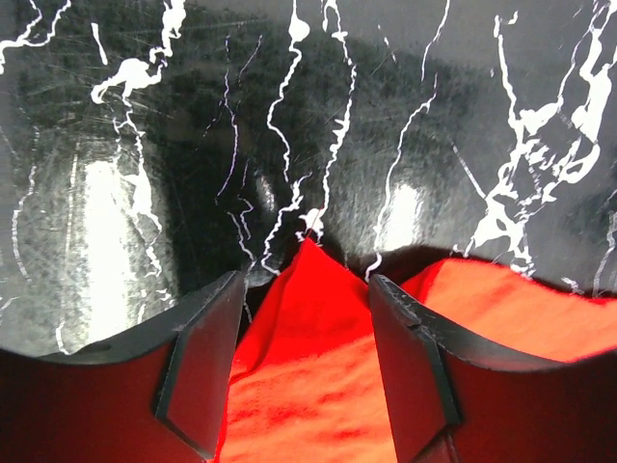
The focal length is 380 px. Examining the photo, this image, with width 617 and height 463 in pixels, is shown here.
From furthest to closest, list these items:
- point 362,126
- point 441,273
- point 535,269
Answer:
point 535,269
point 441,273
point 362,126

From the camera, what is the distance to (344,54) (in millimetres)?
135

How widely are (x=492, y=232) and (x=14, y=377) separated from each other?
0.603 feet

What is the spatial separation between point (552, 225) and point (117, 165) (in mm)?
199

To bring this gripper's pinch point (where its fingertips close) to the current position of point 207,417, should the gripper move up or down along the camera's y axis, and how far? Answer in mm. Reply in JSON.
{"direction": "down", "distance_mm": 32}

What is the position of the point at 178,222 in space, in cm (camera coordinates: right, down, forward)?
(-4.9, -0.5, 13.9)

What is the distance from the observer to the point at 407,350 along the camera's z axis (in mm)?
96

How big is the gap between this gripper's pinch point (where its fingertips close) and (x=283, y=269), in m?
0.013

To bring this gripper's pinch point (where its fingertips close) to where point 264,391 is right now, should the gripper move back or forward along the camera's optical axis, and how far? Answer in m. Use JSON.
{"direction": "forward", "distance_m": 0.023}

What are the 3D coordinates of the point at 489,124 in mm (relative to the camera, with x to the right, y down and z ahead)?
(77, -47, 160)

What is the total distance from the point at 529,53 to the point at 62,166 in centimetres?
18.3

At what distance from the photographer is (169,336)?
0.084 m

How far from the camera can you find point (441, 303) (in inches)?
7.07

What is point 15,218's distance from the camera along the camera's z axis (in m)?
0.125

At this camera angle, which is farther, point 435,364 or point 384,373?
point 384,373

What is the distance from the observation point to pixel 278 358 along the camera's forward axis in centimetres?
16.7

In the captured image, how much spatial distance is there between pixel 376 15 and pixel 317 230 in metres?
0.082

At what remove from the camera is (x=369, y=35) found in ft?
0.443

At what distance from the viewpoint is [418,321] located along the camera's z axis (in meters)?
0.096

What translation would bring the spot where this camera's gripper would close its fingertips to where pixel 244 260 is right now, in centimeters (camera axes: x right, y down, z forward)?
(-2.4, -0.9, 0.2)

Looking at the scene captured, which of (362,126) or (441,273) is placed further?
(441,273)

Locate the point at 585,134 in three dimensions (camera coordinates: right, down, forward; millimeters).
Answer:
(130, -47, 175)

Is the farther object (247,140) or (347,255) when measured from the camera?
(347,255)

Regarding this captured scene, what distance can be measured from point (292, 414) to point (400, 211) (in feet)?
0.358

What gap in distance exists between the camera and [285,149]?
0.462 ft

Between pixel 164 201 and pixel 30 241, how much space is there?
0.153 feet

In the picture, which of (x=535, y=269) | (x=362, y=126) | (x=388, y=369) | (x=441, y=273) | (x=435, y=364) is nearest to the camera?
(x=435, y=364)
